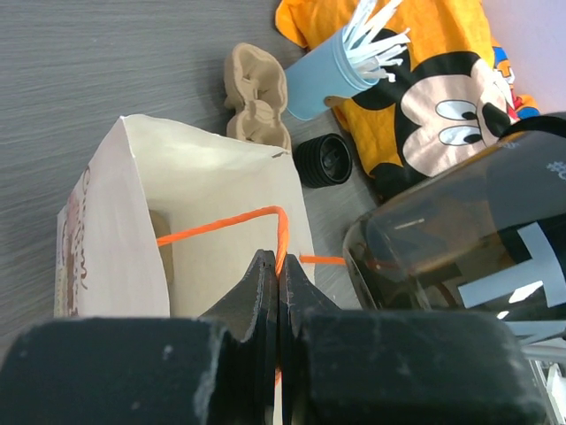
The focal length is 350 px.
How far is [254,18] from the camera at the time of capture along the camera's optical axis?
2.129ft

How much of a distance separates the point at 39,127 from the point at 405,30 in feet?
1.845

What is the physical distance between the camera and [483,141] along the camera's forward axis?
0.635 metres

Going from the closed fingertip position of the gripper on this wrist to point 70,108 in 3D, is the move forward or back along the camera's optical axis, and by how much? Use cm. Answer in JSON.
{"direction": "forward", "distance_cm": 25.6}

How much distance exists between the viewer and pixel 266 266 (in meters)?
0.118

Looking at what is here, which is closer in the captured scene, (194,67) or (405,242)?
(405,242)

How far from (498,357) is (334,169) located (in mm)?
606

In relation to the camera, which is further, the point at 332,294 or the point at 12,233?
the point at 332,294

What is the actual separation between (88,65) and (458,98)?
0.601m

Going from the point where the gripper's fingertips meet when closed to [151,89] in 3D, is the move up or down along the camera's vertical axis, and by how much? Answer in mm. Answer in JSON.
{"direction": "up", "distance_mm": 191}

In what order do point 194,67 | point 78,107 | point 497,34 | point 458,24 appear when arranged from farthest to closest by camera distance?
point 497,34 → point 458,24 → point 194,67 → point 78,107

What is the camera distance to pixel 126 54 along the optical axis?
46.6cm

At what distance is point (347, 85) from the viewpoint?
1.881 feet

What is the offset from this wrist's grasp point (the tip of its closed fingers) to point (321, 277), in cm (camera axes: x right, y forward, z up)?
(7.2, 48.2, -9.6)

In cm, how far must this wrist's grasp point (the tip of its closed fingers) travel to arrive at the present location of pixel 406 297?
6.5

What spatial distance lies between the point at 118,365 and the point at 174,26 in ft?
1.967

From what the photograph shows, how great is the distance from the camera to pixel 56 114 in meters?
0.394

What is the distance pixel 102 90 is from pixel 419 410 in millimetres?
502

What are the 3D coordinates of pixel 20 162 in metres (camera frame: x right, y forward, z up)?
(-0.278, 0.362, 0.055)

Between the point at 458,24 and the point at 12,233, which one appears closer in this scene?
the point at 12,233

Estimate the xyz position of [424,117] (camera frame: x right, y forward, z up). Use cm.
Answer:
(26.6, 65.6, 18.4)

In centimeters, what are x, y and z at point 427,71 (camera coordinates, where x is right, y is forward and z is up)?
(26.4, 63.3, 26.3)

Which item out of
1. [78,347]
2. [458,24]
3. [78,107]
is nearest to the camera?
[78,347]

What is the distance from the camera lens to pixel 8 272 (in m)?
0.338

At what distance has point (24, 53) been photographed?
1.260ft

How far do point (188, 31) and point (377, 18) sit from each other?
30.7 cm

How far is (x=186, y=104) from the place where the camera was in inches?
20.19
